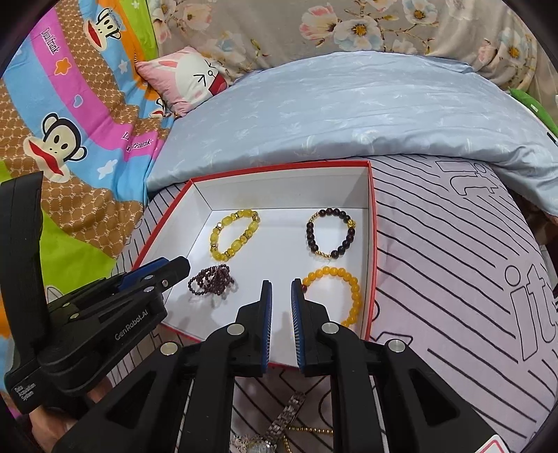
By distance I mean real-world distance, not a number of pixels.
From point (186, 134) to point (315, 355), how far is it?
61.3 cm

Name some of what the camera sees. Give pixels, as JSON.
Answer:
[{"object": "dark bead bracelet", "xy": [331, 232]}, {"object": "red-rimmed white box", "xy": [372, 244]}, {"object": "yellow bead bracelet", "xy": [234, 239]}, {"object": "orange bead bracelet", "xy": [340, 289]}, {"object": "coiled maroon bead strand", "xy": [211, 279]}]

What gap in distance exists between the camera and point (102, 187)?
37.1 centimetres

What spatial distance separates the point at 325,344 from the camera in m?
0.072

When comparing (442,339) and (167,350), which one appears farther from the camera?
(442,339)

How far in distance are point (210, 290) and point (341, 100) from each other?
1.415 feet

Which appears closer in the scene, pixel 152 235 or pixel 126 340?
pixel 126 340

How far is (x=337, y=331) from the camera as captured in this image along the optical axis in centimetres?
7.4

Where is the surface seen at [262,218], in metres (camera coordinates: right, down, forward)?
(-0.022, -0.021, 0.271)

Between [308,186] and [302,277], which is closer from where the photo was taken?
[302,277]

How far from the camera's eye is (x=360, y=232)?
21.7 cm

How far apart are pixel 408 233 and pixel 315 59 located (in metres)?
0.934

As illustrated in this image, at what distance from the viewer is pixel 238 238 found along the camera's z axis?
26.3 cm

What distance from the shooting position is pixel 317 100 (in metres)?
0.407

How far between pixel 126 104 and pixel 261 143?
0.623 m

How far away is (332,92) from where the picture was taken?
0.431m

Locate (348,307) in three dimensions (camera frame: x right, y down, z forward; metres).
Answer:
(0.059, 0.063, 0.174)

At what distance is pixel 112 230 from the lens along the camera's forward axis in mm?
389
